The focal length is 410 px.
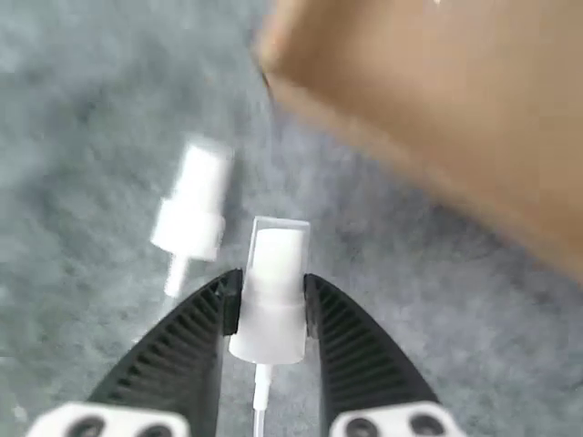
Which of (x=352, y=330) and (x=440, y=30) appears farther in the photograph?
(x=440, y=30)

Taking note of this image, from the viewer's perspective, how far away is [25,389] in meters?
0.173

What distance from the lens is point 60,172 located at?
15.7 centimetres

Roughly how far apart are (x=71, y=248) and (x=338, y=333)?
11.6cm

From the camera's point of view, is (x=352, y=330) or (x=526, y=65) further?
(x=526, y=65)

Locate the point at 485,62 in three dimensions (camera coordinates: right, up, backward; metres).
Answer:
(0.068, 0.057, -0.150)

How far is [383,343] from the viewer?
3.92 inches

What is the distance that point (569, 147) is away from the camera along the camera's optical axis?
6.04 inches

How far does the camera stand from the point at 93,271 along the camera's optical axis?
0.164 m

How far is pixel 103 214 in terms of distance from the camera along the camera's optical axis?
0.525 ft

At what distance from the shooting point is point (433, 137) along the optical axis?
6.06 inches

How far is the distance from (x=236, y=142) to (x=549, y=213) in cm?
12.2

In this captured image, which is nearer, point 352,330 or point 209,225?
point 352,330

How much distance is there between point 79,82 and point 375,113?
10.9 cm

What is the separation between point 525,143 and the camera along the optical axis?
154mm

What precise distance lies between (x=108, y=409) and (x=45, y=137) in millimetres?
120

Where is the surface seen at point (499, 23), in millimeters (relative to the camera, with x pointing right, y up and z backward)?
(72, 70, -147)

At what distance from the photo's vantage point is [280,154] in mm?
154

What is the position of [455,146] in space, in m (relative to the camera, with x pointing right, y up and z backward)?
(0.058, 0.027, -0.154)

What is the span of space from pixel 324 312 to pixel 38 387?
0.451 feet

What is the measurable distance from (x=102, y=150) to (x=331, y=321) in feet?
0.356
